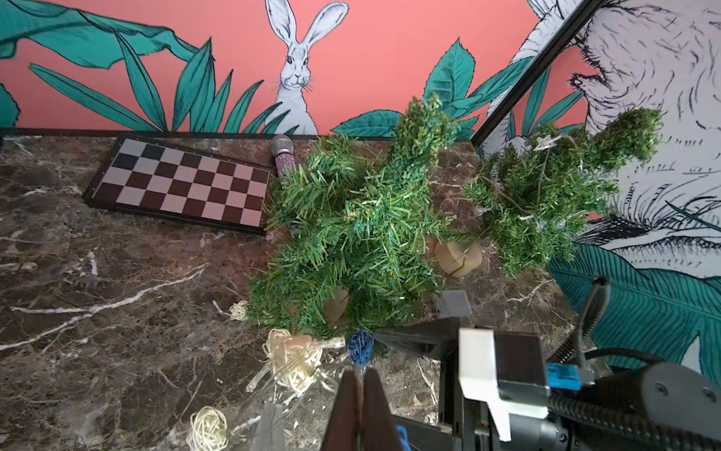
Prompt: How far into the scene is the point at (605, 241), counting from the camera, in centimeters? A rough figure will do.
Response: 71

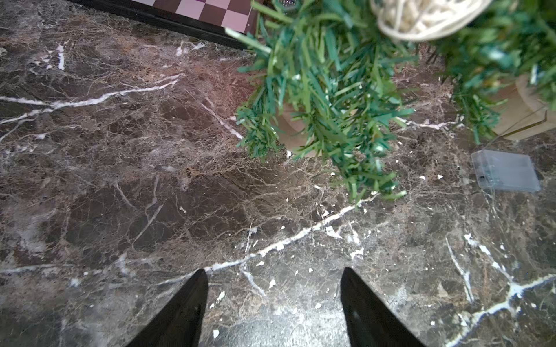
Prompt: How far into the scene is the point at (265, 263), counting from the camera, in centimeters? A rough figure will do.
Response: 22

